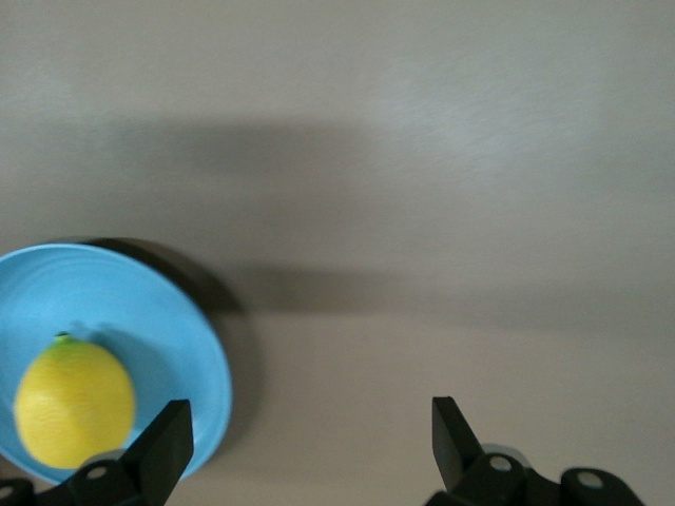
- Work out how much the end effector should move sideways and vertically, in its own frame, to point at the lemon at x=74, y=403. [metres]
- left: 0.152 m / down: 0.041 m
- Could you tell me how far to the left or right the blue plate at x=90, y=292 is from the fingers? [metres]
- left: 0.161 m
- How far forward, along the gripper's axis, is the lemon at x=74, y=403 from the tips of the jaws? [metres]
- 0.082 m
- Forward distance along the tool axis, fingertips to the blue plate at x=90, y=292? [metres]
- 0.122 m
